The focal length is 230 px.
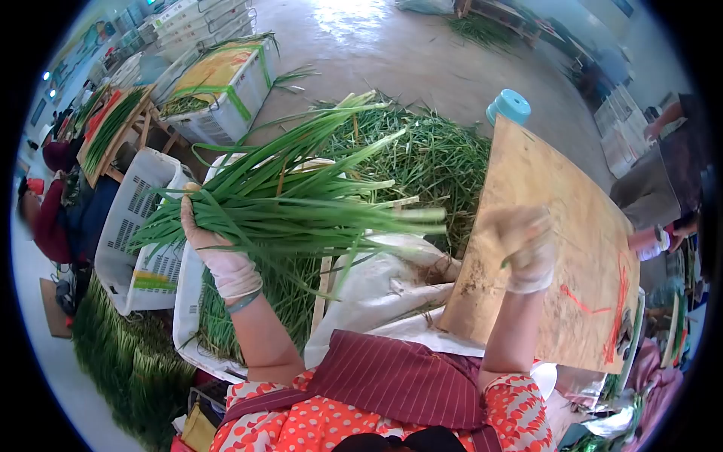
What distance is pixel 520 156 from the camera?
1.592ft

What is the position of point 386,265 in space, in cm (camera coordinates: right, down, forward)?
(4.4, 8.2, 45.8)

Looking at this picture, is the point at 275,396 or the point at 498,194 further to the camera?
the point at 498,194

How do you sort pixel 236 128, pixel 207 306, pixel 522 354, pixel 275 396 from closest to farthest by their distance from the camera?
1. pixel 275 396
2. pixel 522 354
3. pixel 207 306
4. pixel 236 128

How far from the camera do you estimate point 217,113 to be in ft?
2.496

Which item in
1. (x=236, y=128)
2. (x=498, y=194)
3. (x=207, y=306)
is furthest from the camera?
(x=236, y=128)

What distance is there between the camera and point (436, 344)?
352mm

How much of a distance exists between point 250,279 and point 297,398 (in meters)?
0.160

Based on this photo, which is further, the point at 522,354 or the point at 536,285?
the point at 522,354

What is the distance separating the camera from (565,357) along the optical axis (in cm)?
32.4

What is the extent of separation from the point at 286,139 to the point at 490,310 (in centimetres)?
45.1

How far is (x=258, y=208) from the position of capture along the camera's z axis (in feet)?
0.785

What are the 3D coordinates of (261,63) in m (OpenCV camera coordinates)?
(-0.550, -0.860, 0.923)

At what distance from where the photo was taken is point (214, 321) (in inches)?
22.02

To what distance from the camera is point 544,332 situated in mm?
354

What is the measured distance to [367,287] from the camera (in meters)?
0.432

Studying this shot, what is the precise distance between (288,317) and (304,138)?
1.711 ft

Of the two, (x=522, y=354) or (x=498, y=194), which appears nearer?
(x=522, y=354)

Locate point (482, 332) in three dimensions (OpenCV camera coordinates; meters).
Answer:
(0.236, 0.214, 0.380)

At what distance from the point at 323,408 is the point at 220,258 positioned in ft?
0.697

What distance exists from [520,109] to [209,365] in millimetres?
1739

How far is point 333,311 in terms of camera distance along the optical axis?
1.447ft

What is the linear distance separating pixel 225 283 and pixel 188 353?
1.677 ft
